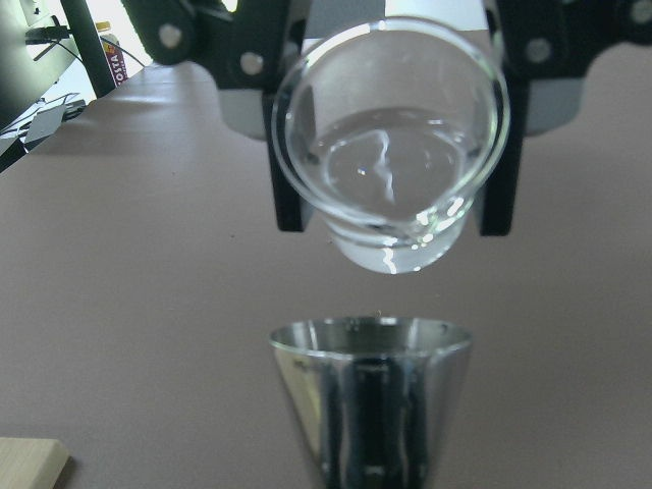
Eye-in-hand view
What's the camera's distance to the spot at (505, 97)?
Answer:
10.2 centimeters.
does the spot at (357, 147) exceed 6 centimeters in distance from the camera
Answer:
Yes.
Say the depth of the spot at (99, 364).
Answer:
33.4 centimeters.
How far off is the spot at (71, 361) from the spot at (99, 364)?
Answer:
2.2 centimeters.
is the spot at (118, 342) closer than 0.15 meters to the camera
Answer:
No.
